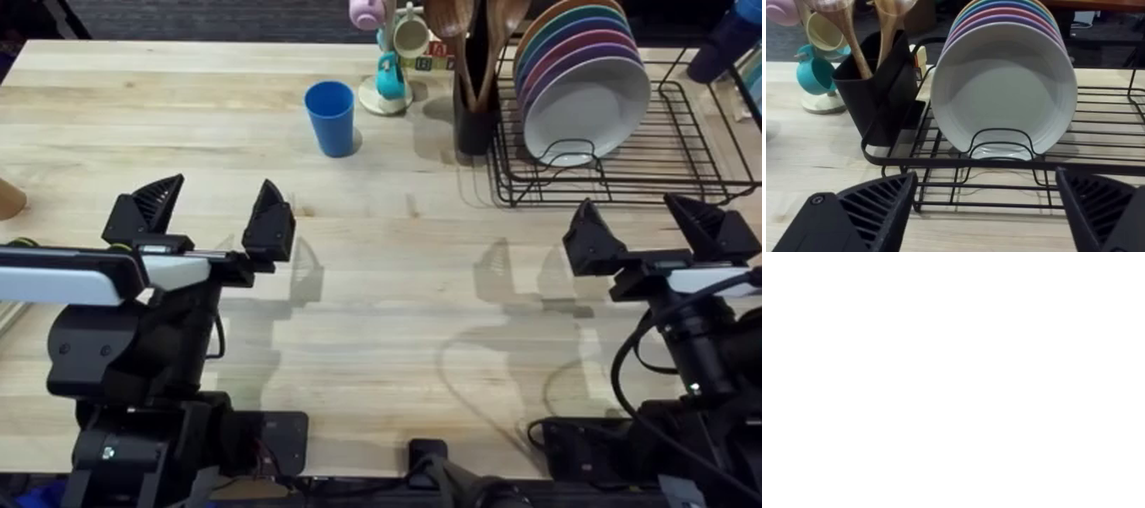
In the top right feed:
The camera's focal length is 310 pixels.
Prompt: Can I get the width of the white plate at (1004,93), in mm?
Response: I'd say 170 millimetres.

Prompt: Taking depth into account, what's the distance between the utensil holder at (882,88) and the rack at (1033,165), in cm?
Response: The distance is about 20.1 centimetres.

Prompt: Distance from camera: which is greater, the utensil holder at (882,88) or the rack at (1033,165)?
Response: the utensil holder

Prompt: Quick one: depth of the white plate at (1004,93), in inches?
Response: Close to 15.1 inches.

